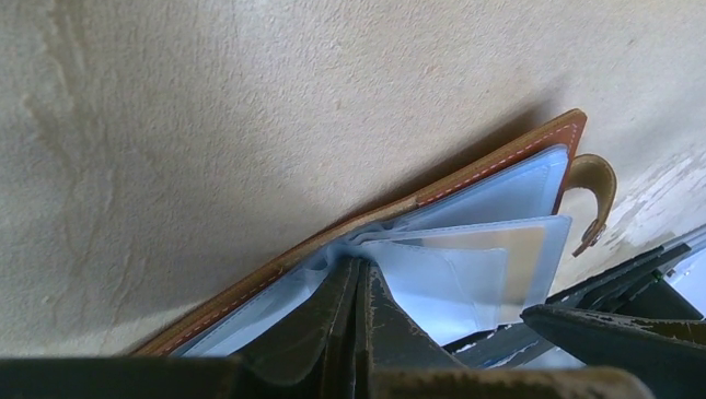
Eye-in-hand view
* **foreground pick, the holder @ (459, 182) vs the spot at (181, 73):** the spot at (181, 73)
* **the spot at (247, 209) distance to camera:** 4.5 inches
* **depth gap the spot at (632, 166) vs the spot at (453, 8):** 5.3 inches
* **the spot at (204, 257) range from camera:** 4.7 inches
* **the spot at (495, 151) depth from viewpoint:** 5.5 inches
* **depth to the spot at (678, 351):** 5.7 inches
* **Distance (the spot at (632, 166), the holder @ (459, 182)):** 6.0 inches
